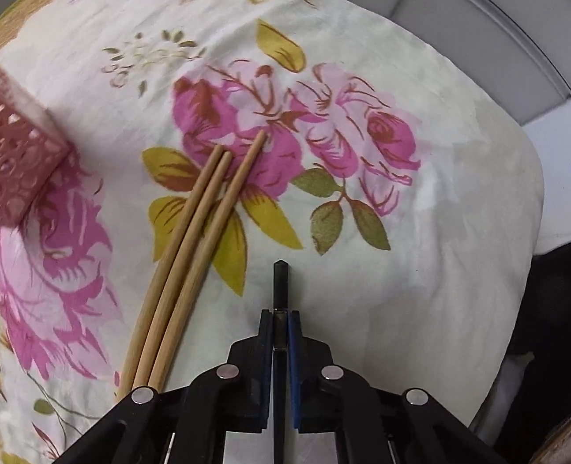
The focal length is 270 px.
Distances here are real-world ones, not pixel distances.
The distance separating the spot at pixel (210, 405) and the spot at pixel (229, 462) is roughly 9.2 centimetres.
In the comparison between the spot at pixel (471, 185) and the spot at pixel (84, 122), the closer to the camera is the spot at pixel (84, 122).
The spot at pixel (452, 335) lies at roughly 12.8 centimetres from the camera.
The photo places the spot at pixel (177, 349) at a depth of 11.2 centimetres.
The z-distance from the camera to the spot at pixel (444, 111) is 14.7 centimetres.
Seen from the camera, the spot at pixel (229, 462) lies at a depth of 10.5 centimetres.
